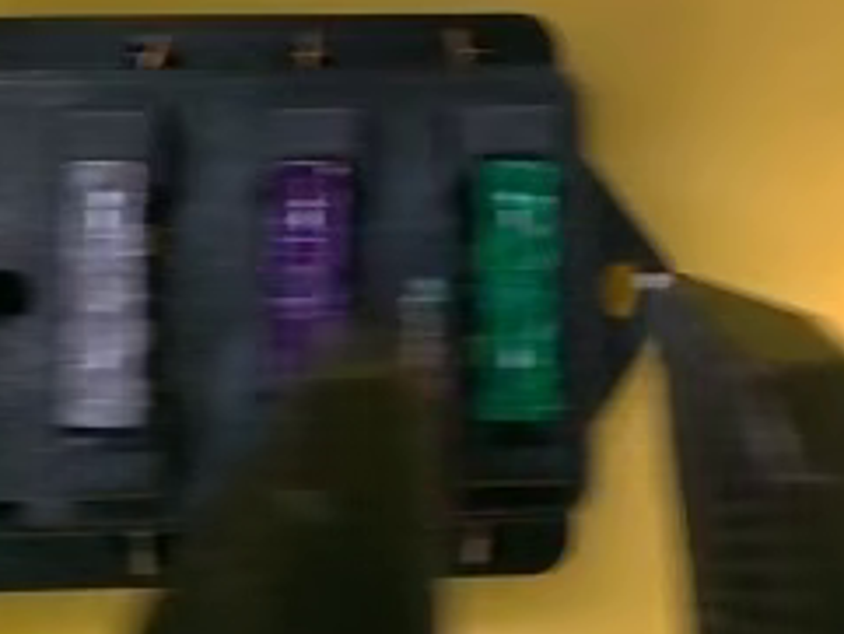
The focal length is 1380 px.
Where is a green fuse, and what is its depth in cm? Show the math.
Pixel: (513, 190)
Edges: (516, 159), (516, 422)
Size in the image = 422 − 159 = 263 px
Physical size ≈ 2.0 cm
Depth = focal length × physical size ÷ size in the image = 1380 × 2.0 ÷ 263 = 10.5 cm
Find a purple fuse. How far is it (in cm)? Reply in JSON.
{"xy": [309, 194], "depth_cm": 10.3}
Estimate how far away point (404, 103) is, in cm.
10.7
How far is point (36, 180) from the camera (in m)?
0.104
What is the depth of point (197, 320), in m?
0.104
